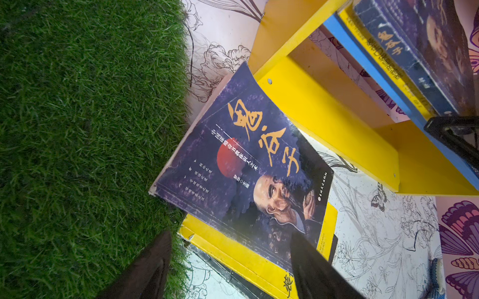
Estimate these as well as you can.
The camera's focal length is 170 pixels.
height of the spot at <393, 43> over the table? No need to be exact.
16 centimetres

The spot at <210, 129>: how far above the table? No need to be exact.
6 centimetres

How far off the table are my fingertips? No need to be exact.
11 centimetres

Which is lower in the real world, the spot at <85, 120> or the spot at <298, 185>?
the spot at <85, 120>

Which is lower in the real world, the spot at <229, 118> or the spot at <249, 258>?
the spot at <249, 258>

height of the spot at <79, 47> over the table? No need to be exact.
2 centimetres

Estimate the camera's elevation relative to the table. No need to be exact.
20 centimetres

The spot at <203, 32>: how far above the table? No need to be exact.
0 centimetres

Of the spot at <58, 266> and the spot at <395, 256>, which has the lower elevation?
the spot at <395, 256>

